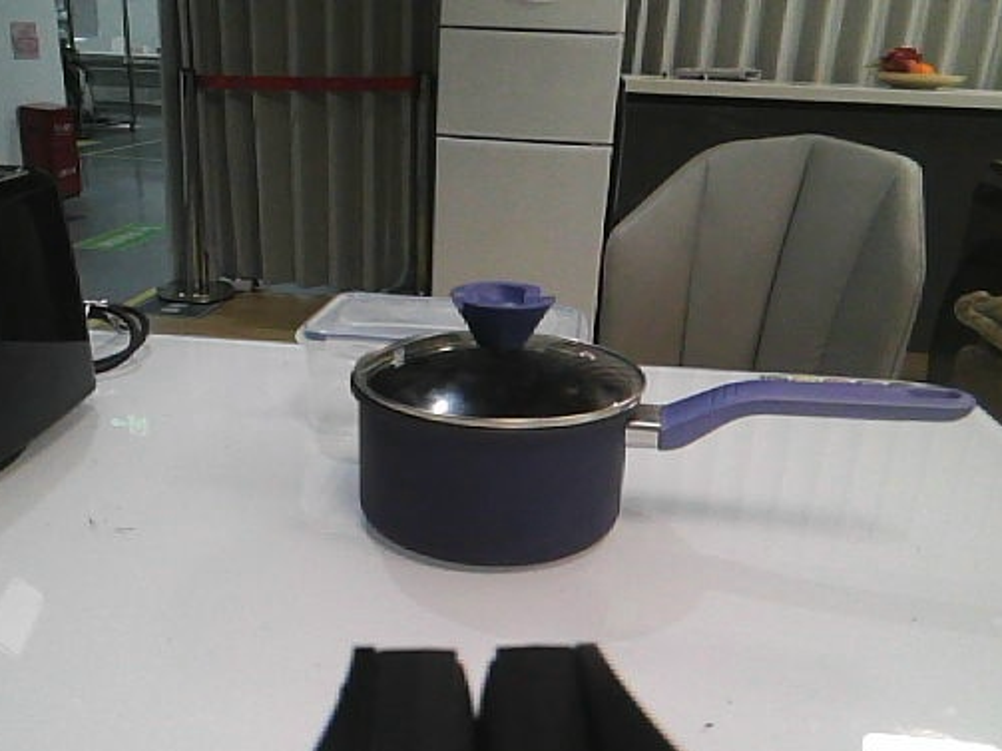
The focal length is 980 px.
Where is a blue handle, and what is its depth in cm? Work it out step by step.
Position in the image: (803, 399)
Endpoints: (659, 419), (956, 389)
Span in pixels = sqrt((956 - 659)**2 + (419 - 389)**2) = 299 px
Real span ~ 16.5 cm
Depth = focal length * real span / span in pixels = 980 * 16.5 / 299 = 54.1 cm
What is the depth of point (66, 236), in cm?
70.1
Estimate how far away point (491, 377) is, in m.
0.551
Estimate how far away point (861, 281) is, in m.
1.437
